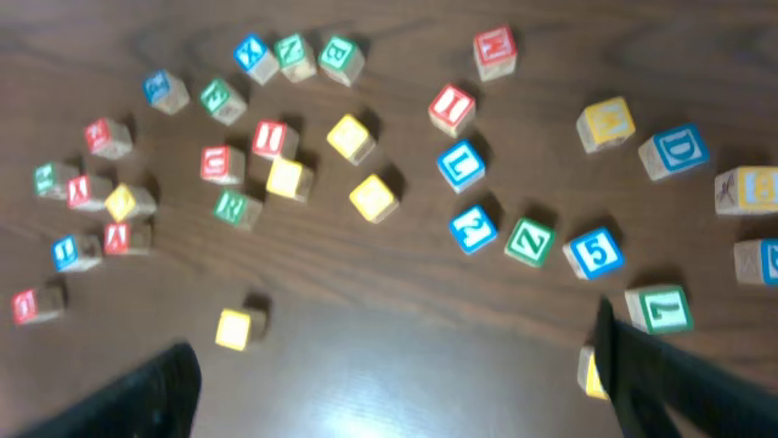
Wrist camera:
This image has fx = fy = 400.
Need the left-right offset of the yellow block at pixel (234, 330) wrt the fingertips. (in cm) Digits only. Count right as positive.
-14
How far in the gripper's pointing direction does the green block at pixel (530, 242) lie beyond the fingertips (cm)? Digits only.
20
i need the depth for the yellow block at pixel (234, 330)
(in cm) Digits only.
36
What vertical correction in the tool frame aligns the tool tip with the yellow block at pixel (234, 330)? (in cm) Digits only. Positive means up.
-17
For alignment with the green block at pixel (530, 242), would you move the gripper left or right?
right
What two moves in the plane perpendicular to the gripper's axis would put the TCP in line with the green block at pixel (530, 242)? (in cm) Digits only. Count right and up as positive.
(11, -8)
